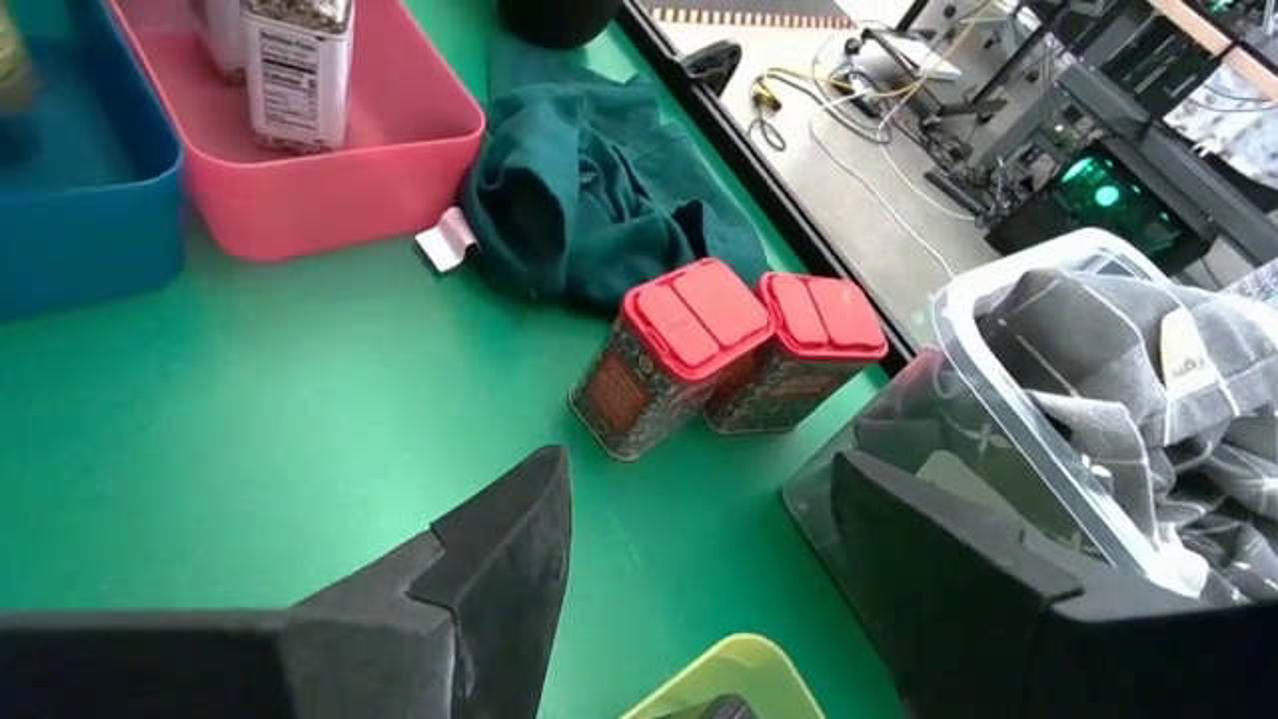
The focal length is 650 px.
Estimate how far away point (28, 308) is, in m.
0.245
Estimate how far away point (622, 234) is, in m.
0.340
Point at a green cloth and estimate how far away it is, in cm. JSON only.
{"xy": [596, 206], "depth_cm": 35.9}
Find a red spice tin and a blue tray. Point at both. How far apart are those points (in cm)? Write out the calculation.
Red spice tin: pixel (689, 326), depth ≈ 27.1 cm
Blue tray: pixel (90, 148), depth ≈ 29.7 cm
Offset across the image ≈ 28.9 cm
Depth offset = 29.7 − 27.1 = 2.6 cm
Straight-line distance = √(offset across the image² + depth offset²) = √(28.9² + 2.6²) = 29.0 cm
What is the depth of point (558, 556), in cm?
9.5
